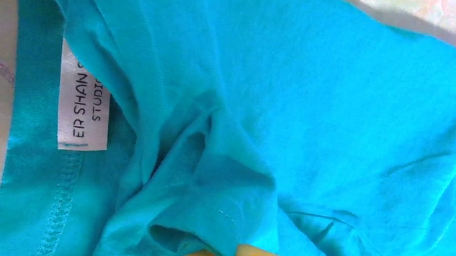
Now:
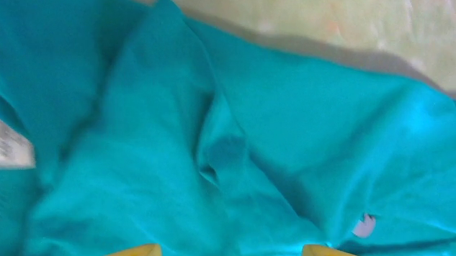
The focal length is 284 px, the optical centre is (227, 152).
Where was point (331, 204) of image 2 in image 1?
[420, 205]
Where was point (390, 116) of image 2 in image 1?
out of view
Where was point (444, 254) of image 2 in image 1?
out of view
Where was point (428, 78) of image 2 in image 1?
out of view
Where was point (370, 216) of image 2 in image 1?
hidden
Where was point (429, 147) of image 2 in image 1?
out of view
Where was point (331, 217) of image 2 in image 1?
[419, 219]
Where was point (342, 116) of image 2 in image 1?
[440, 103]
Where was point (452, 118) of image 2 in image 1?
out of view
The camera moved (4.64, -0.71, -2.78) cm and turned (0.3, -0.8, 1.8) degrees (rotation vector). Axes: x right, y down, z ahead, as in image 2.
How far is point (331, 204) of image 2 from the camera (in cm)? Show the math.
Same point in image 1: (420, 205)
Lens distortion: small
Without the rotation = (420, 205) rotated by (-0.3, 0.8, -1.8) degrees = (428, 201)
Shift in x = 428 − 331 = 97 px
Pixels from centre = 428 − 227 = 201 px
Depth = (focal length × move right − pixels from centre × move ahead) ÷ shift = (284 × 4.64 − 201 × (-2.78)) ÷ 97 = (1317.76 − (-558.78)) ÷ 97 = 1876.54 ÷ 97 = 19.3 cm
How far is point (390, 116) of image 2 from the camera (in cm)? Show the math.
Same point in image 1: out of view, so can't triangulate
Estimated depth ≈ 19.2 cm
